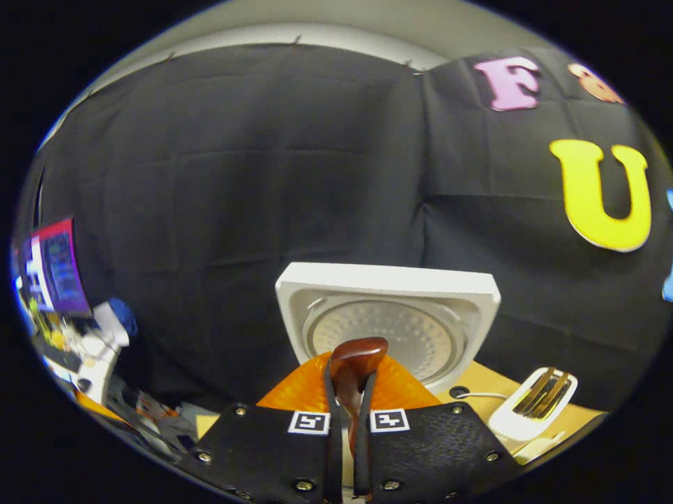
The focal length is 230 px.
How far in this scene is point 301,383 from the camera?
0.310 feet

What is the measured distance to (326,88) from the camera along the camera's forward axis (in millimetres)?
572

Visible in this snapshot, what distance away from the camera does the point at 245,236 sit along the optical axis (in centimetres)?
59.4

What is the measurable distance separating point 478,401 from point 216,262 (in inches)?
35.44

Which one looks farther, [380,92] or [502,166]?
[380,92]

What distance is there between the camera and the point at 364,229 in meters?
0.722

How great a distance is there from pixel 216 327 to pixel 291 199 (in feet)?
1.650

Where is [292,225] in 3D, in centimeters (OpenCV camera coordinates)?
(-12.7, -8.9, 63.8)

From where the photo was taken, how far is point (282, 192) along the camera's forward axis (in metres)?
0.611

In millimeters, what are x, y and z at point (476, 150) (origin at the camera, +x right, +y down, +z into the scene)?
(419, -357, 520)

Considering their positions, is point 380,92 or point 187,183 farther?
point 380,92

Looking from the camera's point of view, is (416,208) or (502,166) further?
(416,208)

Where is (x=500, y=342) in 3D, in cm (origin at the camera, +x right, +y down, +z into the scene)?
(50.3, 31.5, 50.1)

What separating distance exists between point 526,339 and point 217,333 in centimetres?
94.9

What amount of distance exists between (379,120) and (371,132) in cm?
7.6

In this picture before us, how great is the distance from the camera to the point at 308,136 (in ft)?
1.967

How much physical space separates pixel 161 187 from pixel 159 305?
0.400m

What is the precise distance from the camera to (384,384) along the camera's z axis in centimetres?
9.0

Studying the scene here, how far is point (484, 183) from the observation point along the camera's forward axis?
0.523 metres

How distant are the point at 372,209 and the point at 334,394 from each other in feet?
2.248

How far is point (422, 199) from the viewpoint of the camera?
689 millimetres
